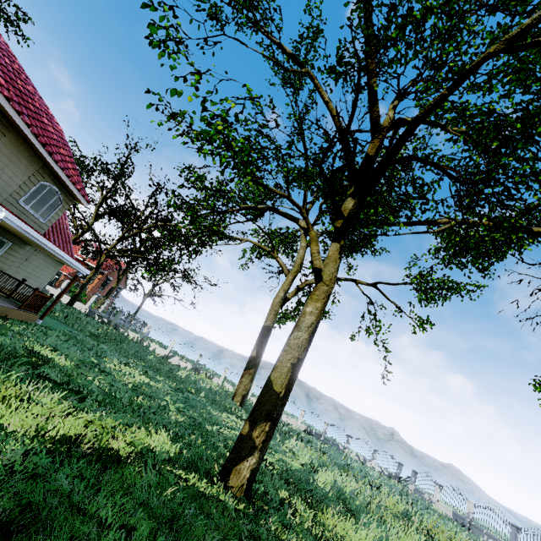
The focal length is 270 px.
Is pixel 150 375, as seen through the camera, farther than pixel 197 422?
Yes

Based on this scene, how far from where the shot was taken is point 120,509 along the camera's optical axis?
145 inches

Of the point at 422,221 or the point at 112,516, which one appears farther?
the point at 422,221

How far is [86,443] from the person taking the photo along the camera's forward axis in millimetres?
4457

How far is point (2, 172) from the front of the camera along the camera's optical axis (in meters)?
10.7

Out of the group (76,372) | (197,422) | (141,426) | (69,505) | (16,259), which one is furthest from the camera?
(16,259)

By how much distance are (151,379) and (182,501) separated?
10.7 m

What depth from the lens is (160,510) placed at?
4.00 m

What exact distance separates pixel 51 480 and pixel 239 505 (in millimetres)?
3594

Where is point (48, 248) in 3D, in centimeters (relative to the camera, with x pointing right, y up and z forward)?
(-874, 85, 1066)

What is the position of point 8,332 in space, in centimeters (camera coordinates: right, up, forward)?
(-813, -193, 838)

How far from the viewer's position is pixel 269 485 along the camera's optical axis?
750 cm

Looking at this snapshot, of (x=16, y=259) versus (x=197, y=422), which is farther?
(x=16, y=259)

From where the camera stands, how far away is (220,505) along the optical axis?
5094mm

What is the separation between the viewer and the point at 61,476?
3.51 m

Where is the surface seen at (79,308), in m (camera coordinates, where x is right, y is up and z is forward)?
(-20.05, -3.94, 28.33)

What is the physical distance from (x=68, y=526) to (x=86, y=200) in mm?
16248

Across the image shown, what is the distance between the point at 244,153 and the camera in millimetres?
7305

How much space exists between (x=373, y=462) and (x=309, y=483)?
25.7 m

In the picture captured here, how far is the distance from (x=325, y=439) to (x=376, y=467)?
643cm

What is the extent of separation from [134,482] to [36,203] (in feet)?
46.1

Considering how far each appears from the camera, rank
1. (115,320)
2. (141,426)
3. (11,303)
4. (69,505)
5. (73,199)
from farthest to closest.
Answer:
(115,320) > (73,199) > (11,303) > (141,426) > (69,505)

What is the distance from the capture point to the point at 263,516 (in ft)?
18.0
